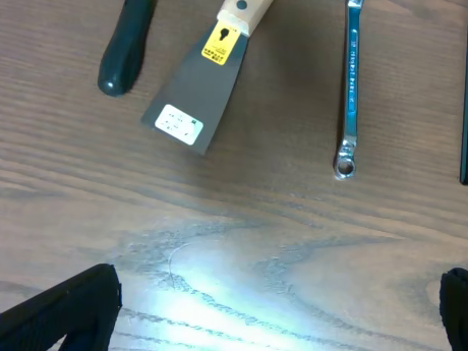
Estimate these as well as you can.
Sweeping the wrench at (345, 162) away from the putty knife at (184, 111) means moving it which way in the image, right or left? -> right
Suppose a calibration error shifted a marker from the wrench at (345, 162) to the putty knife at (184, 111). In which direction is the shift, right or left? -> left
